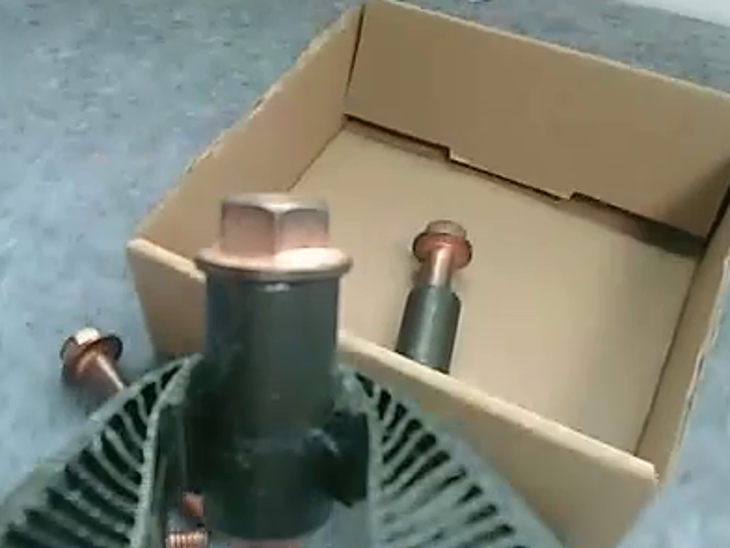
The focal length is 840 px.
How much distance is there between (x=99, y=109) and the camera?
14.10 inches

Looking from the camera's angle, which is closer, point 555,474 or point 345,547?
point 555,474

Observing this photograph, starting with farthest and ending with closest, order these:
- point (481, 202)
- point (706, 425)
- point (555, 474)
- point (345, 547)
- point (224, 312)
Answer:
1. point (481, 202)
2. point (706, 425)
3. point (345, 547)
4. point (555, 474)
5. point (224, 312)

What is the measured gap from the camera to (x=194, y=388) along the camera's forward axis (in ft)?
0.38

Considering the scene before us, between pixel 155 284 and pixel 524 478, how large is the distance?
116mm

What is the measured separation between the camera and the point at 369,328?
11.15 inches

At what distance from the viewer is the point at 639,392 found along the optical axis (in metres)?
0.27

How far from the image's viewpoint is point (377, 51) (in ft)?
1.09

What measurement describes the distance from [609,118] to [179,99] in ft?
0.59

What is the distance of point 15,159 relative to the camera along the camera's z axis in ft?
1.10

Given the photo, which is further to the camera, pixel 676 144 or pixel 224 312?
pixel 676 144

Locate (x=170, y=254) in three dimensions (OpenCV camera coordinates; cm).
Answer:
(-5.5, -0.6, 23.7)

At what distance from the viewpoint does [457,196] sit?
32.7 centimetres

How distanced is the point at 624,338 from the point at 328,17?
0.718 ft

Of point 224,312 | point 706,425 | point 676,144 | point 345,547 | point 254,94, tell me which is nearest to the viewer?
point 224,312

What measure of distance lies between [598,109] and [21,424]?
223 mm

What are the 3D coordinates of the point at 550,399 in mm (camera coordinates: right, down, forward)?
(58, 39, 269)

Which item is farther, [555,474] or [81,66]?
[81,66]

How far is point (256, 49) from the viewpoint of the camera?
391 millimetres

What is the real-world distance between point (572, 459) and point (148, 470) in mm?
135

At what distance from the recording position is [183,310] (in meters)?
0.25

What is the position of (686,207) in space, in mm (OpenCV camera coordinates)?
(114, -24, 305)

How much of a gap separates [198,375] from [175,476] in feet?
0.04
